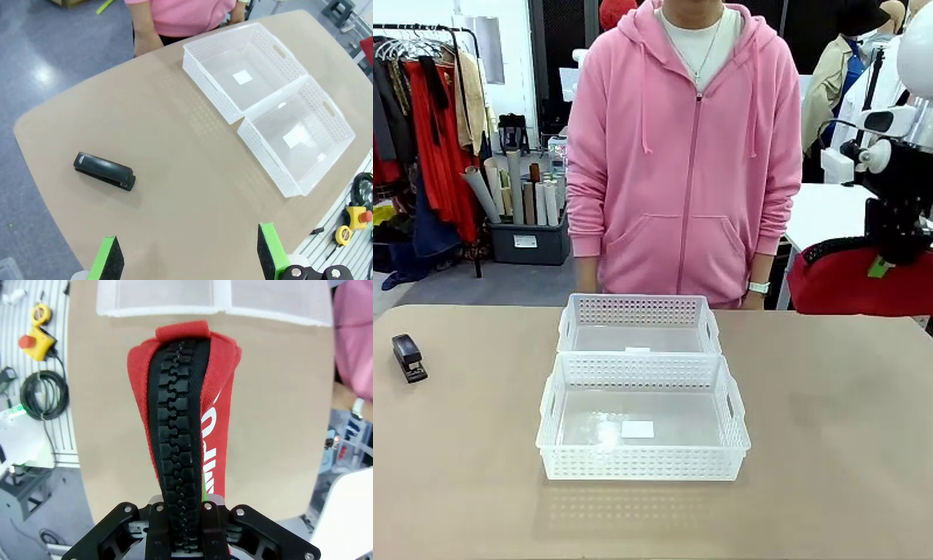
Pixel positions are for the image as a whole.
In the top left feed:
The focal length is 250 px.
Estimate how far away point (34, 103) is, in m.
1.478
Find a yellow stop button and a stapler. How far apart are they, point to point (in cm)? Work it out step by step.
Yellow stop button: pixel (355, 221), depth ≈ 63.9 cm
Stapler: pixel (104, 170), depth ≈ 43.4 cm
Difference in the image plane ≈ 73.6 cm
Depth difference = 63.9 - 43.4 = 20.5 cm
Straight-line distance = √(difference in the image plane² + depth difference²) = √(73.6² + 20.5²) = 76.4 cm
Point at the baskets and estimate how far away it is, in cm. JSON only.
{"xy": [272, 162], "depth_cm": 50.0}
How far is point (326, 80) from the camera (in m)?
0.701
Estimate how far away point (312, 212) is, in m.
0.535
